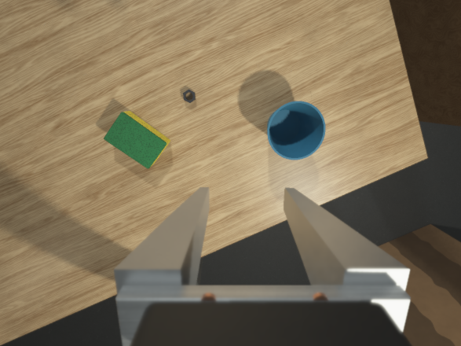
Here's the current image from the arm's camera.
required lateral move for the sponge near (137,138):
left
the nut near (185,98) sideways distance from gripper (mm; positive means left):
+89
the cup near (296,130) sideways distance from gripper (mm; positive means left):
-104
